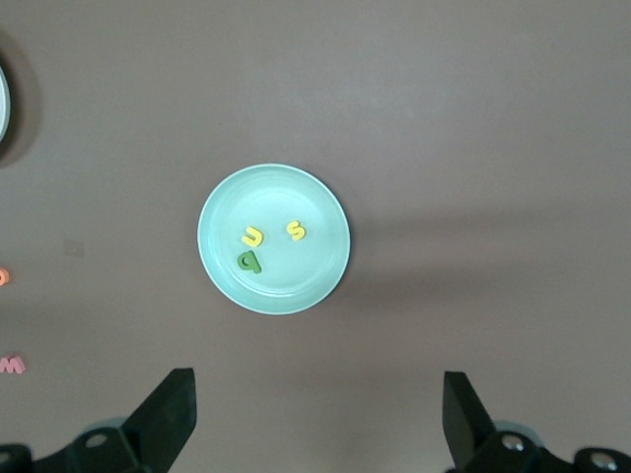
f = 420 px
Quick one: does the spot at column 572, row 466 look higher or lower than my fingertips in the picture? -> Lower.
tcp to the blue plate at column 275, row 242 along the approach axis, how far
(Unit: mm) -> 405 millimeters.
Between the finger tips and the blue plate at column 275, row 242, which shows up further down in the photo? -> The finger tips.
